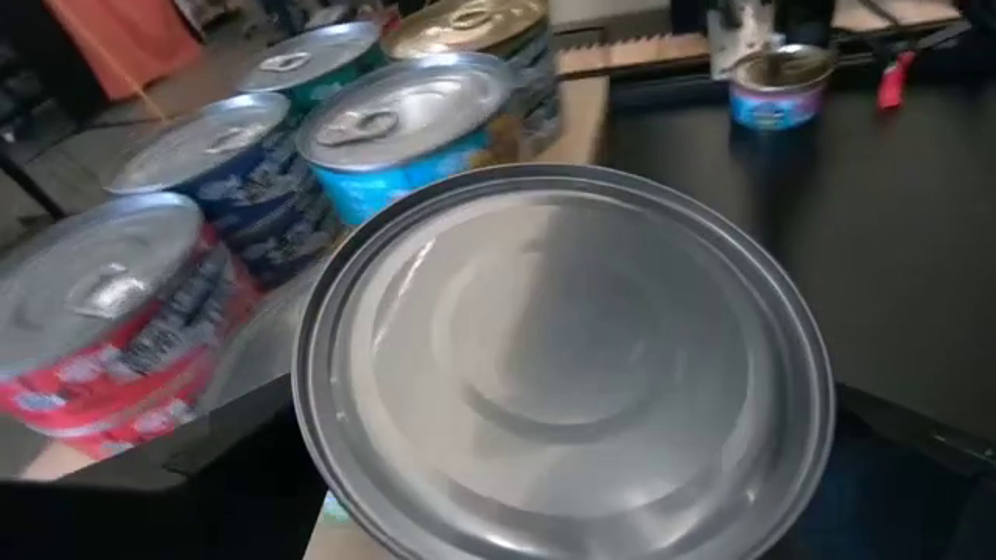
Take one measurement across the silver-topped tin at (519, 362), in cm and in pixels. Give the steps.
Real span ≈ 8.3 cm
Opposite edges: (294, 362), (828, 362)
Span in pixels = 828 − 294 = 534 px
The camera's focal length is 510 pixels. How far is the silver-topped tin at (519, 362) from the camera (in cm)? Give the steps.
Distance = focal length × real span / span in pixels = 510 × 8.3 / 534 = 7.9 cm
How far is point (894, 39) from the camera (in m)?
0.481
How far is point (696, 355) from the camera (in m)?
0.081
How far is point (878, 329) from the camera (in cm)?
30.1
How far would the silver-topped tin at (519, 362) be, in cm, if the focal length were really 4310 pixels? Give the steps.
Distance = focal length × real span / span in pixels = 4310 × 8.3 / 534 = 67.0 cm
